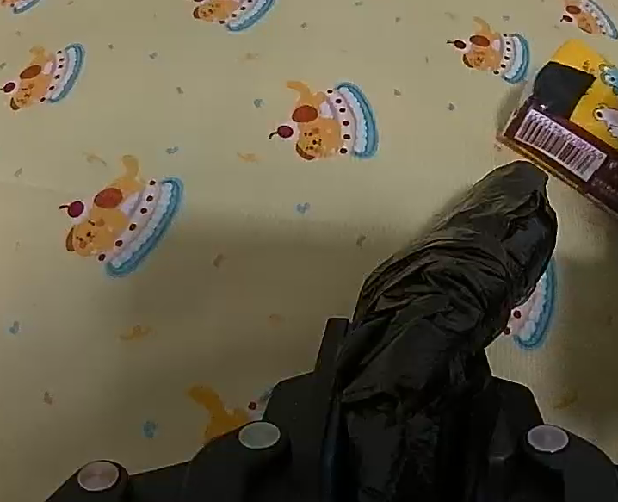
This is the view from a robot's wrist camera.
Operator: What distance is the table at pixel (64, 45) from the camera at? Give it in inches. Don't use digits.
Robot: eight inches
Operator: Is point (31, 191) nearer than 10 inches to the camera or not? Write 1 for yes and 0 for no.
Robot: 1
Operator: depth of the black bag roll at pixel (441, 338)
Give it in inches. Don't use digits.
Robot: four inches
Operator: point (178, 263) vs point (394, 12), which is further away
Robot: point (394, 12)
